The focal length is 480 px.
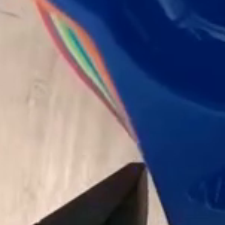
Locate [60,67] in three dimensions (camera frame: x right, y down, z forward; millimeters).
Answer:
(-15, -13, 151)

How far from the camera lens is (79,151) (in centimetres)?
15.8

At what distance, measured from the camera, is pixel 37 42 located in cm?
15.1

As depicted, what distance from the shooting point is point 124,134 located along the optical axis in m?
0.153

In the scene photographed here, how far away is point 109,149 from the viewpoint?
156mm

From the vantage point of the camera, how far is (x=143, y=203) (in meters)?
0.102

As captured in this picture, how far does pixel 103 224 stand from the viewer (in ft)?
0.253

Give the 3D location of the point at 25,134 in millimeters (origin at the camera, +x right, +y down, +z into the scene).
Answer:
(-26, 7, 160)

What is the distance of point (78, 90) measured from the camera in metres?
0.152

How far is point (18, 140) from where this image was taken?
161 mm

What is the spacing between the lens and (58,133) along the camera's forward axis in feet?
0.516

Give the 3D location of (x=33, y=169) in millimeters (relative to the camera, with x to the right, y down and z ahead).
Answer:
(-24, 18, 163)
